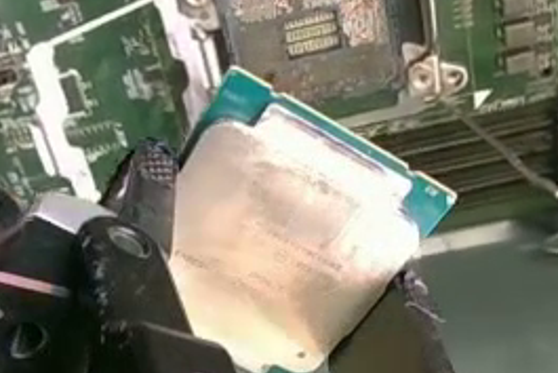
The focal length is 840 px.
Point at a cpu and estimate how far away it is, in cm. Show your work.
Location: (293, 251)
Endpoints: (176, 179), (378, 296)
Size in pixels = √((378 − 176)² + (296 − 179)²) = 233 px
True size ≈ 4.1 cm
Depth = focal length × true size / size in pixels = 840 × 4.1 / 233 = 14.8 cm
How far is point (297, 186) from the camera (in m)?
0.137
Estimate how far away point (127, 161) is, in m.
0.147
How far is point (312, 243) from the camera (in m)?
0.143
